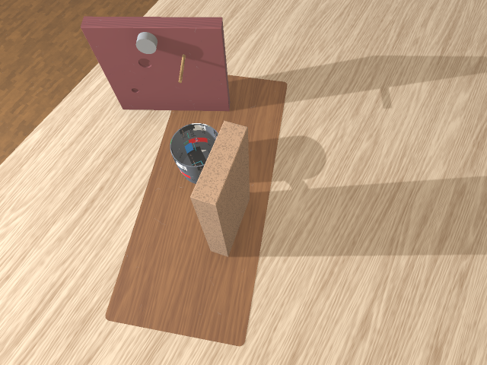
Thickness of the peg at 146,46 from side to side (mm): 28
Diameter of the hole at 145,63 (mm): 20
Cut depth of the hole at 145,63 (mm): 3
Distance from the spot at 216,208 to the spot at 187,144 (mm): 258
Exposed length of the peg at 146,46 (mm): 13
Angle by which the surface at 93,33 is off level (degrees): 90
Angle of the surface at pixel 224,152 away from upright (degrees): 90
